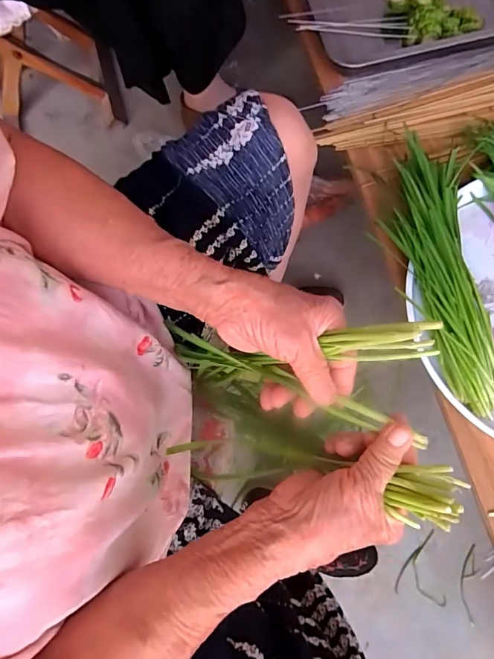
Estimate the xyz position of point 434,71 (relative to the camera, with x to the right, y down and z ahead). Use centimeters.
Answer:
(27.0, -36.1, 56.4)

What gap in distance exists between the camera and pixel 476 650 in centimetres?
60.6

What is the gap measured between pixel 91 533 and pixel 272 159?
13.56 inches

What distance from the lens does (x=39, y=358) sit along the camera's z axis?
0.25 m

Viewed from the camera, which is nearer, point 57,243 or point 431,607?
point 57,243

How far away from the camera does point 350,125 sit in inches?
21.78

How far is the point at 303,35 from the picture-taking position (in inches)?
22.57

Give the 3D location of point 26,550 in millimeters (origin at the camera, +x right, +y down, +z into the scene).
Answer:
(-106, 110, 218)

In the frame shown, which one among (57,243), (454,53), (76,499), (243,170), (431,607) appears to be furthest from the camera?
(431,607)

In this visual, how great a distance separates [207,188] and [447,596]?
0.72 meters

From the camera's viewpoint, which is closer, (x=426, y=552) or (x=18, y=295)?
(x=18, y=295)

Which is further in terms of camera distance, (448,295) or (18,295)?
(448,295)

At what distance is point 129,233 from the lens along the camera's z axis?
29.7 cm

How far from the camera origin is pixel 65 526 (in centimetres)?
23.7

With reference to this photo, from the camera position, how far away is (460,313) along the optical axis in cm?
43.2

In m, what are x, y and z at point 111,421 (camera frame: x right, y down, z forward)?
(-0.088, 0.064, 0.296)

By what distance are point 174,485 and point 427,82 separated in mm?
603

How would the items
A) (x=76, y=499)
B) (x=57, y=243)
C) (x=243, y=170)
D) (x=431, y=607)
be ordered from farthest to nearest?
1. (x=431, y=607)
2. (x=243, y=170)
3. (x=57, y=243)
4. (x=76, y=499)

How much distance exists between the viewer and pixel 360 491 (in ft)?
0.84

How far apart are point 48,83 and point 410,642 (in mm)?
1274

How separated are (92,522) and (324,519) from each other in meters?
0.14

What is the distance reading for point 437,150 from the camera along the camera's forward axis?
531 mm

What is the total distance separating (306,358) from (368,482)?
0.09 meters
